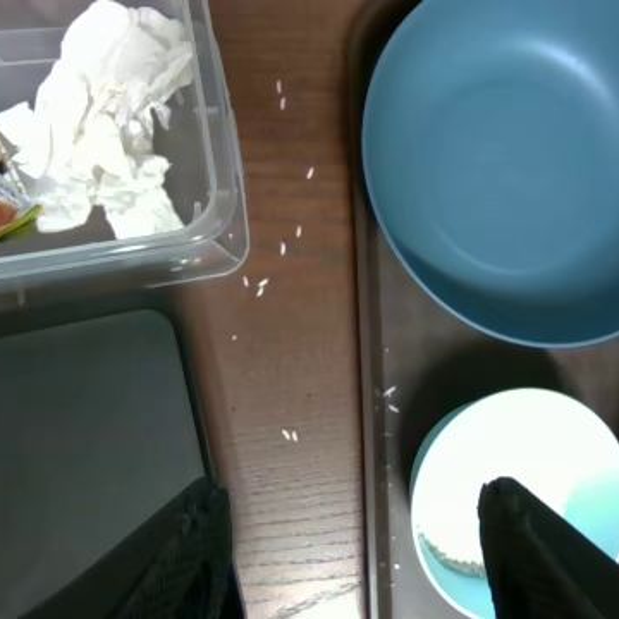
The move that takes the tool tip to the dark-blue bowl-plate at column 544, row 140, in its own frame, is 11.6 centimetres to the right, 1.7 centimetres up and 27.5 centimetres forward.
